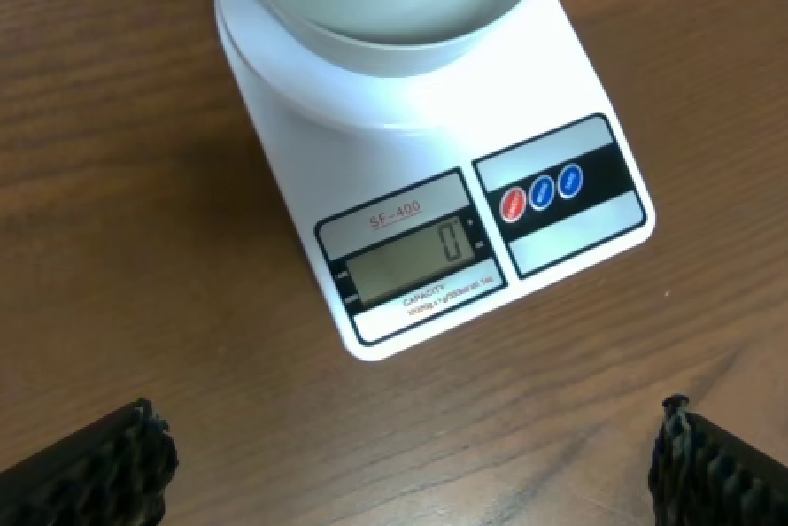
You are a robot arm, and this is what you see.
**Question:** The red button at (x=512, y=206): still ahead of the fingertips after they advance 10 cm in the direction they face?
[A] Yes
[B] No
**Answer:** A

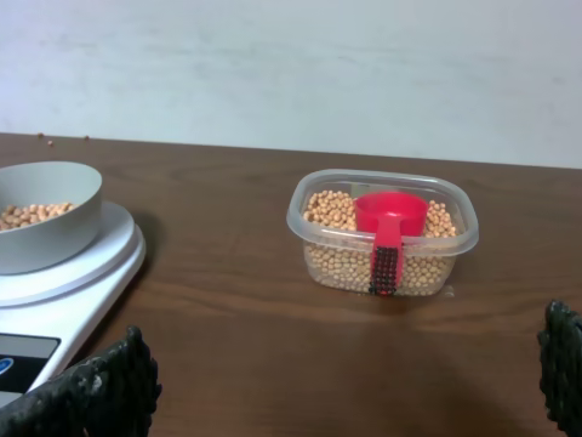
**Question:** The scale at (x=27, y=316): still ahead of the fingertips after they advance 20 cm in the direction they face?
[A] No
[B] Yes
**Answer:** A

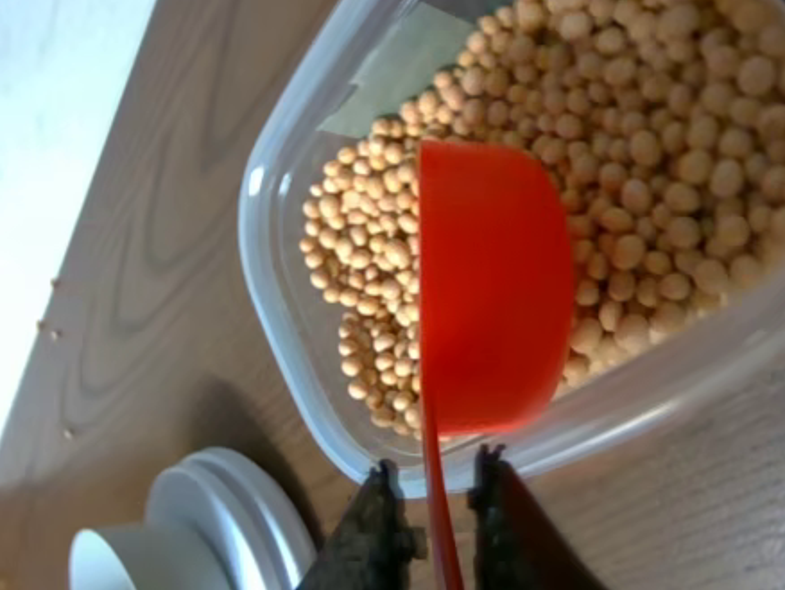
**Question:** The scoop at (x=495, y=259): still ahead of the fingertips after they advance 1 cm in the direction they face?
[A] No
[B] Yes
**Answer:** B

